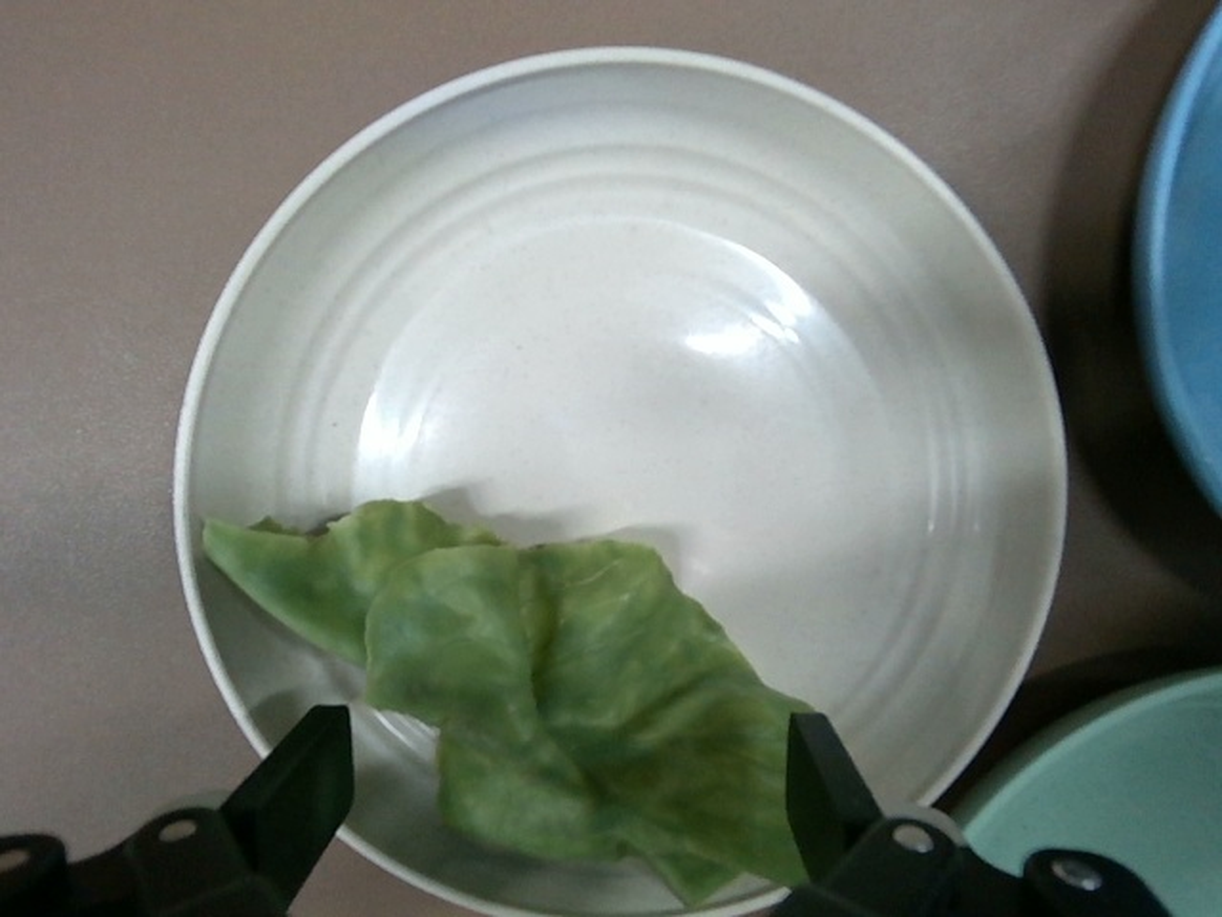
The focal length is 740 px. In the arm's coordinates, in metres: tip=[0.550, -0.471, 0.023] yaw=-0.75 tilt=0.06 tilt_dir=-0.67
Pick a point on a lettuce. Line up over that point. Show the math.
Lettuce: at (575, 709)
Going straight down, the gripper lands at: (570, 746)
Error right in the image ≈ 0.002 m
Error up in the image ≈ 0.010 m
Image right, in the arm's axes = (cos(yaw), sin(yaw)) = (cos(-0.75), sin(-0.75)) = (0.732, -0.682)
Image up, in the arm's axes = (-sin(yaw), cos(yaw)) = (0.682, 0.732)
Move = error right × image right + error up × image up = 0.002 × (0.732, -0.682) + 0.010 × (0.682, 0.732) = (0.008, 0.006) m
New position = tip + move = (0.550, -0.471) + (0.008, 0.006) = (0.558, -0.465) m
Length of the move = √(0.008² + 0.006²) = 0.010 m
Lined up already (within 0.02 m)? 0.010 < 0.02, so yes
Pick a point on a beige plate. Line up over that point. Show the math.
Beige plate: at (251, 344)
Going straight down, the gripper lands at: (570, 746)
Error right in the image ≈ -0.067 m
Error up in the image ≈ 0.089 m
Image right, in the arm's axes = (cos(yaw), sin(yaw)) = (cos(-0.75), sin(-0.75)) = (0.732, -0.682)
Image up, in the arm's axes = (-sin(yaw), cos(yaw)) = (0.682, 0.732)
Move = error right × image right + error up × image up = -0.067 × (0.732, -0.682) + 0.089 × (0.682, 0.732) = (0.012, 0.111) m
New position = tip + move = (0.550, -0.471) + (0.012, 0.111) = (0.562, -0.360) m
Length of the move = √(0.012² + 0.111²) = 0.112 m
Lined up already (within 0.02 m)? 0.112 ≥ 0.02, so no
